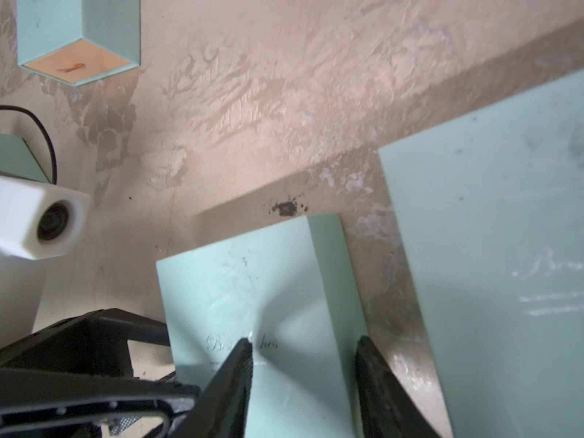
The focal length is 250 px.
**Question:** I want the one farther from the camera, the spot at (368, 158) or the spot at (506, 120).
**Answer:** The spot at (368, 158)

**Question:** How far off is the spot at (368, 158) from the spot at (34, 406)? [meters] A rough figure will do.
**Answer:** 0.16 m

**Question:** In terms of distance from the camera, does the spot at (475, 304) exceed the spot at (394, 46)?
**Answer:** No

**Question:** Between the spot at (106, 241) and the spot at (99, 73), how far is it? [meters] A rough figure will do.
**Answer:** 0.13 m

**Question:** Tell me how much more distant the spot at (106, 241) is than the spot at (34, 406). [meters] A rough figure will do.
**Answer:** 0.13 m

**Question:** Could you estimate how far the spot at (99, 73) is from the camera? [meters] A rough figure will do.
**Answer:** 0.20 m

